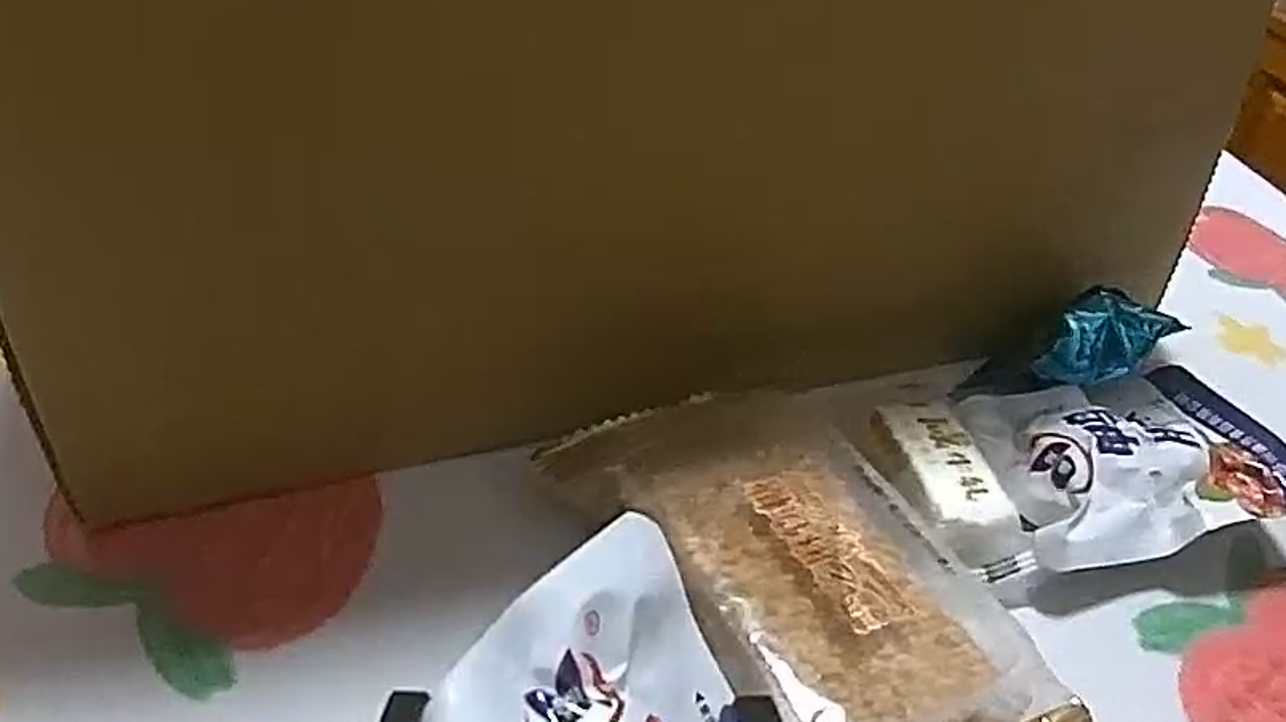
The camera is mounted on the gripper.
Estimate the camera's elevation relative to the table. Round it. about 0.15 metres
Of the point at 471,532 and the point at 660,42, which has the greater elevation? the point at 660,42
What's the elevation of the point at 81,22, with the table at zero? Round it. about 0.11 metres
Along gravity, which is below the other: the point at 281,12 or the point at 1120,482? the point at 1120,482
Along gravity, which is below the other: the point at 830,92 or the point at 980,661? the point at 980,661
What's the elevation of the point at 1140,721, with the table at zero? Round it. about 0.00 metres
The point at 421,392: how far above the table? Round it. about 0.02 metres
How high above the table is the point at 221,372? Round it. about 0.04 metres
